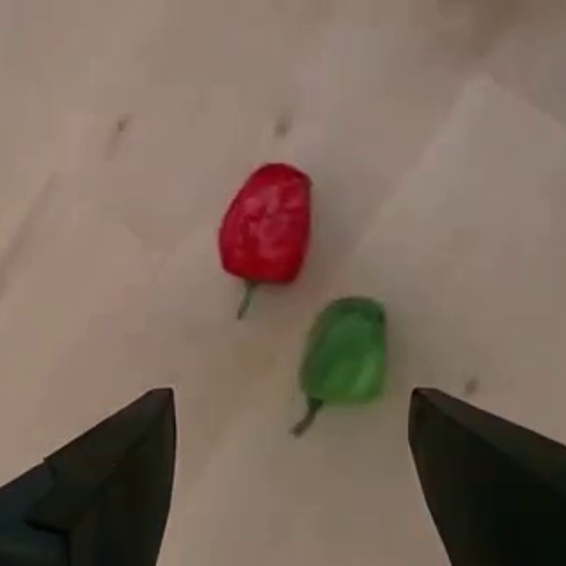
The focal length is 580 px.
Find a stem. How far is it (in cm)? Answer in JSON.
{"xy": [302, 424], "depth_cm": 17.9}
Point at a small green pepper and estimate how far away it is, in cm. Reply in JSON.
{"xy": [346, 348], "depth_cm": 15.5}
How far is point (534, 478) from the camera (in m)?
0.07
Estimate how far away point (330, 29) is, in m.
0.17
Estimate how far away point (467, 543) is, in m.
0.09
